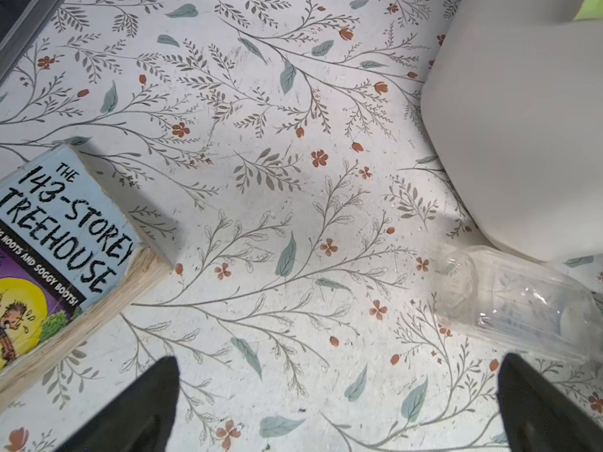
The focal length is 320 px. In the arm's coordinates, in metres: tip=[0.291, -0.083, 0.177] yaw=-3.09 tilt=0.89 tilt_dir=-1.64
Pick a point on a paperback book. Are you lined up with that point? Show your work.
Paperback book: pixel (16, 261)
Going straight down, the gripper lands at: (301, 356)
Gap right in the image: about -0.193 m
Gap up in the image: about 0.056 m
Image right, in the arm's axes = (cos(yaw), sin(yaw)) = (cos(-3.09), sin(-3.09)) = (-0.999, -0.052)
Image up, in the arm's axes = (-sin(yaw), cos(yaw)) = (0.052, -0.999)
Move = gap right * image right + gap up * image up = -0.193 * (-0.999, -0.052) + 0.056 * (0.052, -0.999) = (0.196, -0.046) m
Goal = tip + move = (0.291, -0.083) + (0.196, -0.046) = (0.487, -0.129) m
Distance to move = sqrt(0.196^2 + (-0.046)^2) = 0.201 m
Lined up (within 0.02 m)? 0.201 >= 0.02, so no
